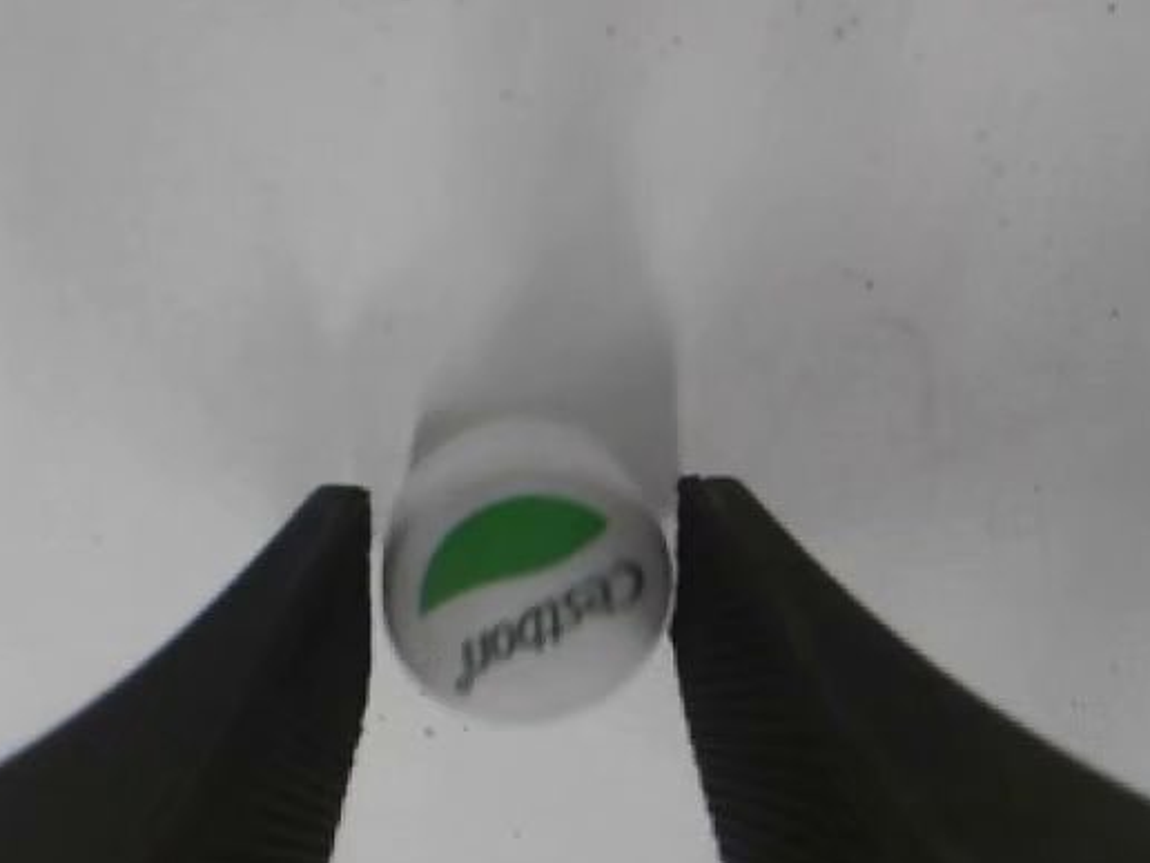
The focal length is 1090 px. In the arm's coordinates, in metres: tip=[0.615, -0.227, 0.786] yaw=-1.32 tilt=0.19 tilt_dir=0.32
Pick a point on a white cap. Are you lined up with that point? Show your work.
White cap: at (529, 600)
Spot straight below the gripper: (529, 563)
Offset right in the picture ≈ 0.000 m
Offset up in the picture ≈ 0.001 m
Picture right, in the arm's axes = (cos(yaw), sin(yaw)) = (cos(-1.32), sin(-1.32)) = (0.248, -0.969)
Picture up, in the arm's axes = (-sin(yaw), cos(yaw)) = (0.969, 0.248)
Move = offset right × picture right + offset up × picture up = 0.000 × (0.248, -0.969) + 0.001 × (0.969, 0.248) = (0.001, 0.000) m
Target = tip + move = (0.615, -0.227) + (0.001, 0.000) = (0.616, -0.227) m
Length of the move = √(0.001² + 0.000²) = 0.001 m
Lined up (within 0.02 m)? 0.001 < 0.02, so yes
